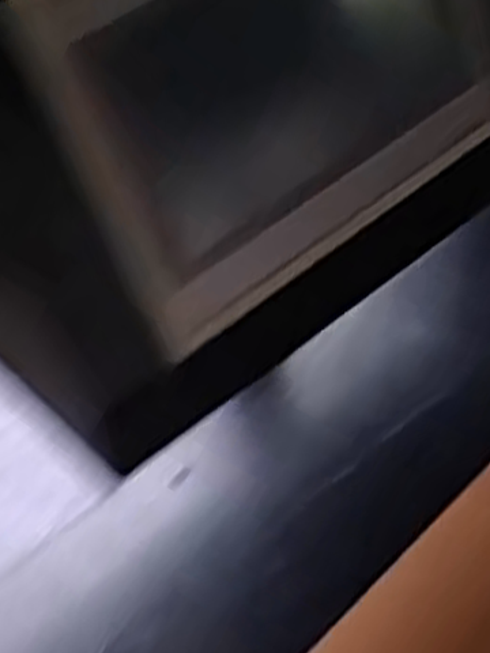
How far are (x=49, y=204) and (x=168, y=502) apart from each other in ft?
1.375

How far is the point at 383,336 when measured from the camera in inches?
33.55

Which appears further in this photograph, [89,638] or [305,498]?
[305,498]

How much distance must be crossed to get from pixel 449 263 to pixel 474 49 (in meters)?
0.367

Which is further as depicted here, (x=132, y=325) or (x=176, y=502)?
(x=176, y=502)

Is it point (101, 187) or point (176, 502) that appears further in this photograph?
point (176, 502)

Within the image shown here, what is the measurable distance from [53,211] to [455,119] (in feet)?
0.656

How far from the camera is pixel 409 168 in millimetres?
457

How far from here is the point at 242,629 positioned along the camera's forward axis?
694 mm

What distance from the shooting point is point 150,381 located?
15.59 inches

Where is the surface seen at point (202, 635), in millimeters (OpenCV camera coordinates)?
(-29, 206, 678)

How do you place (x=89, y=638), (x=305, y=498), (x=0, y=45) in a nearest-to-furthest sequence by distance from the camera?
(x=0, y=45) < (x=89, y=638) < (x=305, y=498)

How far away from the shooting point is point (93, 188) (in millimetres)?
364

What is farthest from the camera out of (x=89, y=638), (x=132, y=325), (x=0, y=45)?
(x=89, y=638)

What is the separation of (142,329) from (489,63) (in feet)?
0.697

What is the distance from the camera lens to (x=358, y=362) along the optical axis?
881mm

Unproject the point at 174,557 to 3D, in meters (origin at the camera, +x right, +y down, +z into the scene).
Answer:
(-0.049, 0.160, 0.707)

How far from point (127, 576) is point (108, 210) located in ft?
1.283

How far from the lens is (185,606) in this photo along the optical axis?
688mm

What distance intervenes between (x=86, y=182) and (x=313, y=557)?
44.3 cm

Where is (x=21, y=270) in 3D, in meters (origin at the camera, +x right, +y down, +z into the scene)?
(-0.083, -0.021, 0.377)

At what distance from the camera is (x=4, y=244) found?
1.224 feet

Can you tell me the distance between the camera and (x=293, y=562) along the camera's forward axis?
0.726m
